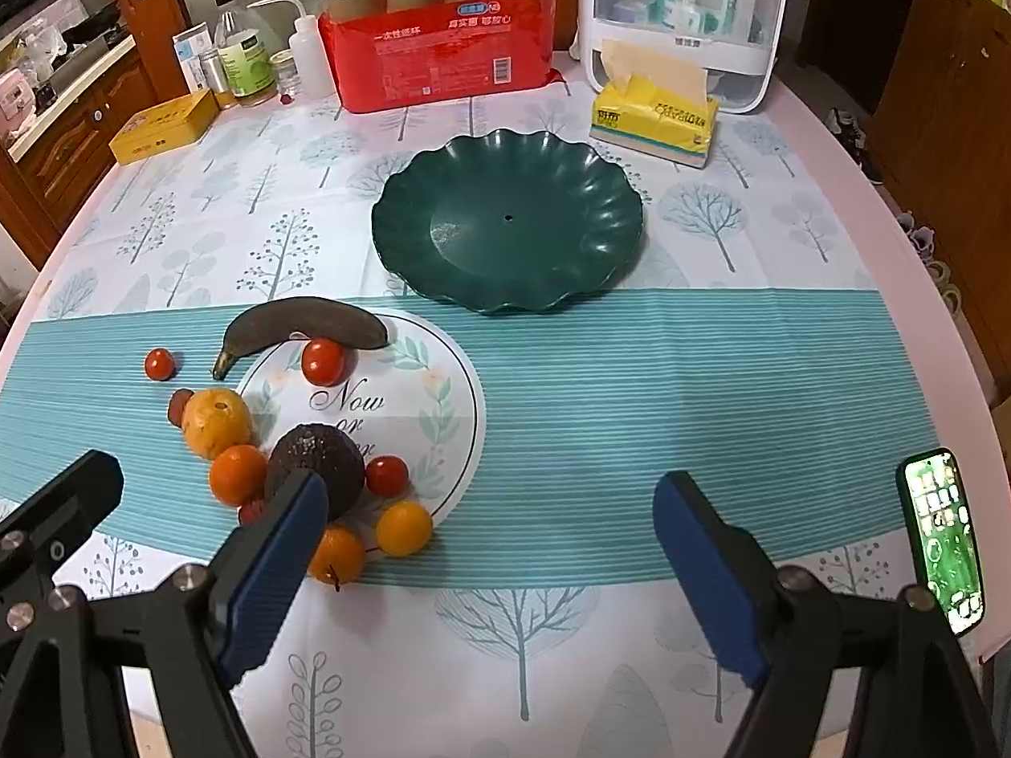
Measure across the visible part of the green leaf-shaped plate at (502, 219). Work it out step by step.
Physical span ≈ 24.0 cm
Edge pixels: (372, 225), (642, 215)
Span in the image = √((642 − 372)² + (225 − 215)²) = 270 px
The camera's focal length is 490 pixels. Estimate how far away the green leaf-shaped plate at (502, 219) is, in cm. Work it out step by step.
Depth = focal length × physical span ÷ span in the image = 490 × 24.0 ÷ 270 = 43.6 cm
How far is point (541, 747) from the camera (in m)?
0.211
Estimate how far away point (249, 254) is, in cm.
44.9
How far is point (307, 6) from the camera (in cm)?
54.9
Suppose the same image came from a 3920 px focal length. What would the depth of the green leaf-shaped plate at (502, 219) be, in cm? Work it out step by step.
Depth = focal length × physical span ÷ span in the image = 3920 × 24.0 ÷ 270 = 348.4 cm
